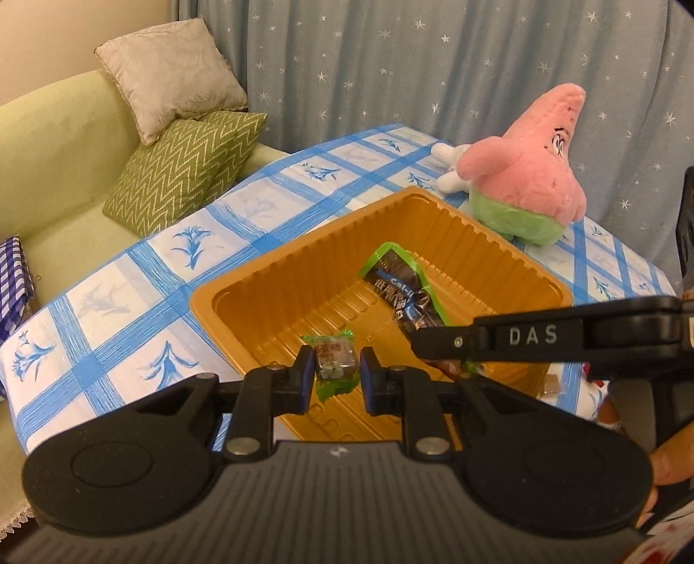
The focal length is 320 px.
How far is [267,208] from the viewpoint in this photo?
15.38 inches

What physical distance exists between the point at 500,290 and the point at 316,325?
192 mm

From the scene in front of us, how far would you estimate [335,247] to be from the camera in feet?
0.91

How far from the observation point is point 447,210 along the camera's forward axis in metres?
0.33

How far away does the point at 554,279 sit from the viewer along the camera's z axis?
0.888 feet

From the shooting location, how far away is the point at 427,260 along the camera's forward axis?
1.164ft

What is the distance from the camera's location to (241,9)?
2.563 ft

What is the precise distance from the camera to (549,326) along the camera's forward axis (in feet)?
0.29

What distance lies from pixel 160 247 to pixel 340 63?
71.8 cm

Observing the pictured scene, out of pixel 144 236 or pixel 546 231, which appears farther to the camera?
pixel 144 236

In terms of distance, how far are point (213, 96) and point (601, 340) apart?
1.11m

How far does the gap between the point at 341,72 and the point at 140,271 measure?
2.474 feet

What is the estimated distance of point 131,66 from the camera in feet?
2.20

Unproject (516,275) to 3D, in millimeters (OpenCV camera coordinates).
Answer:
(179, 0, 292)

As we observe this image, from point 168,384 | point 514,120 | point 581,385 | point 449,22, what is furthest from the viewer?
point 514,120

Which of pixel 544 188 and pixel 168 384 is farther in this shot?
pixel 544 188

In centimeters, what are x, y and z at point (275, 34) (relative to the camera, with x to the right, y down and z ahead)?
(-20.1, -75.8, 80.1)

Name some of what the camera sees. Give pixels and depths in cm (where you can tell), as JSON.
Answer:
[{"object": "wrapped brown candy", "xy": [551, 386], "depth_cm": 24.6}, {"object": "small green-edged candy packet", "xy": [334, 362], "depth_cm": 14.1}, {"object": "gold plastic tray", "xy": [269, 278], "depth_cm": 23.6}, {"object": "green sofa", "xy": [52, 165]}]
